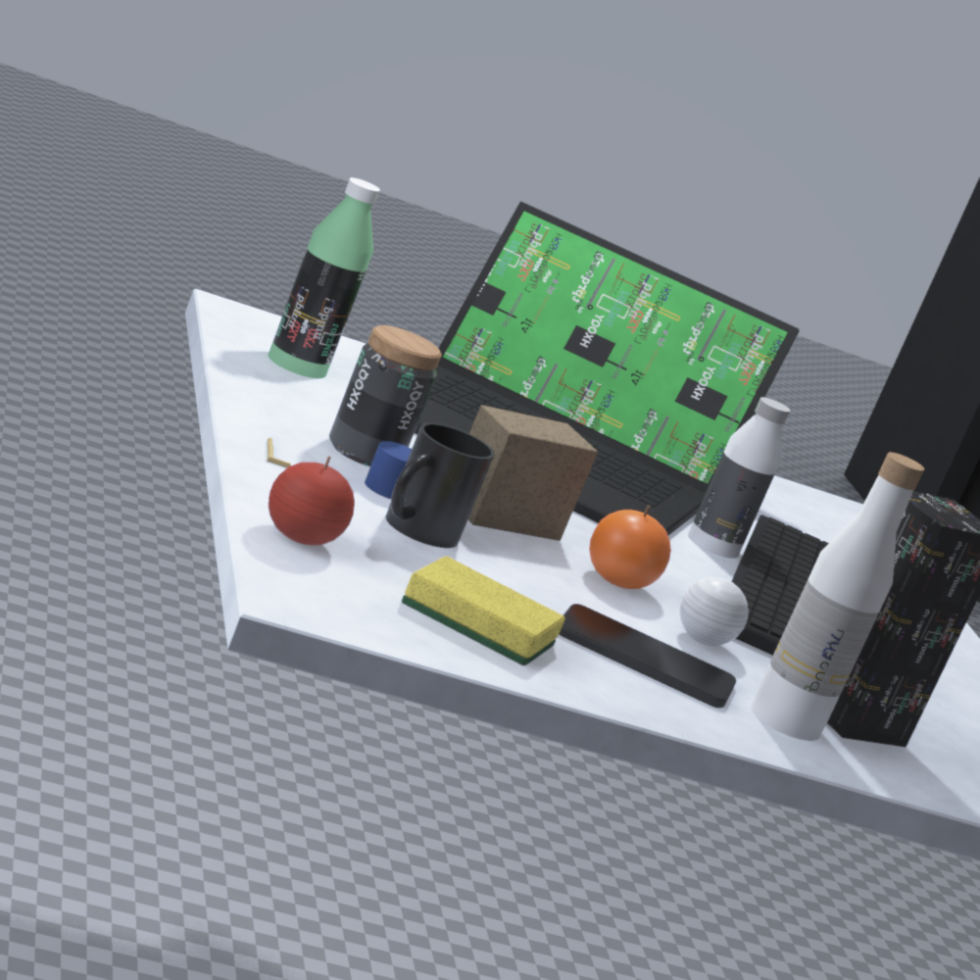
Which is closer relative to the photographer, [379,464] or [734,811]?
[379,464]

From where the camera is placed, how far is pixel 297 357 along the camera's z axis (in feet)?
7.317

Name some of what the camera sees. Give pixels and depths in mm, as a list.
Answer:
- mug [439, 485]: 1916 mm
- ball [713, 611]: 1930 mm

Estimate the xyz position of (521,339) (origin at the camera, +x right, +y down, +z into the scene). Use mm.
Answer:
(32, -153, 2404)

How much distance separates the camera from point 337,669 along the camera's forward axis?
1.682m

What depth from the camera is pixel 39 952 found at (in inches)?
97.09

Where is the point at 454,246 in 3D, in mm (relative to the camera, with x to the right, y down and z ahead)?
(-96, -654, 6341)

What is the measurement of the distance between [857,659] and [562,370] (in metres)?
0.643

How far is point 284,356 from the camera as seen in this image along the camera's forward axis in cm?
223.4

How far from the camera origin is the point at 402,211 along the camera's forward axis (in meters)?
6.506

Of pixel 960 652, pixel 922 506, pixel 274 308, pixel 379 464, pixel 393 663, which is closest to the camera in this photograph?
pixel 393 663

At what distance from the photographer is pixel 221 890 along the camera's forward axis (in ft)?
8.941

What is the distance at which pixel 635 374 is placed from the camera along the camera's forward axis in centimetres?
238.1

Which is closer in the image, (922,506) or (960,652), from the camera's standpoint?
(922,506)

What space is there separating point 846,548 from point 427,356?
429 mm

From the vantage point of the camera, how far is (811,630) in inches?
71.57

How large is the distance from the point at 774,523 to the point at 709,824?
1.198m

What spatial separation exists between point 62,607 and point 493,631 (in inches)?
63.95
